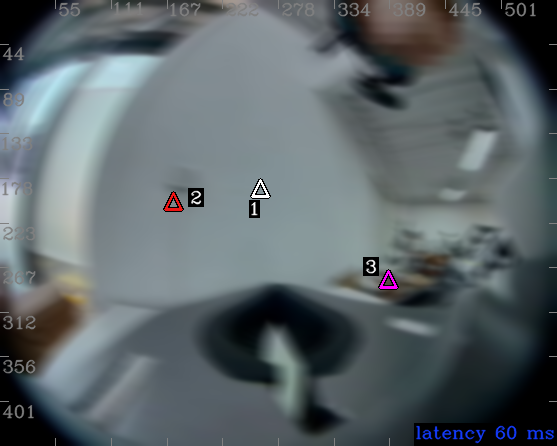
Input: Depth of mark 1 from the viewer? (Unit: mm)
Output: 619
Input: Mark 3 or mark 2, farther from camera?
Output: mark 3
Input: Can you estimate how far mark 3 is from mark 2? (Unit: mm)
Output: 2586
